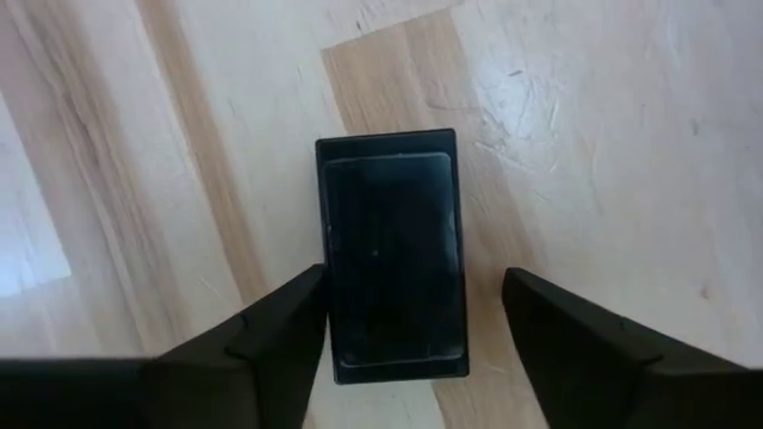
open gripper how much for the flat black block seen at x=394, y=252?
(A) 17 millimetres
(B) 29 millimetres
B
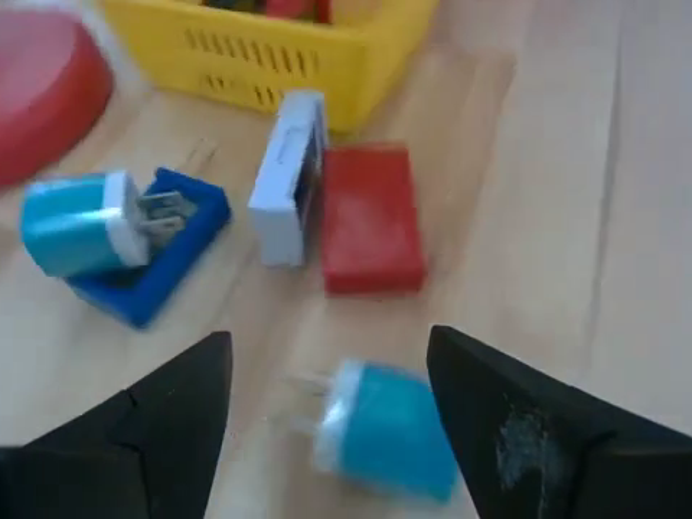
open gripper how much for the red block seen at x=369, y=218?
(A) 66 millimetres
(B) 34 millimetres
B
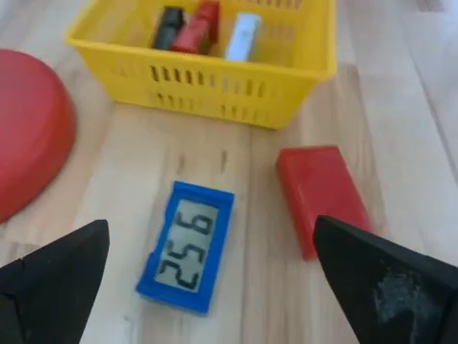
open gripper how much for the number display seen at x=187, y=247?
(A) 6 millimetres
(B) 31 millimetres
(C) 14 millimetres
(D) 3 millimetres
B
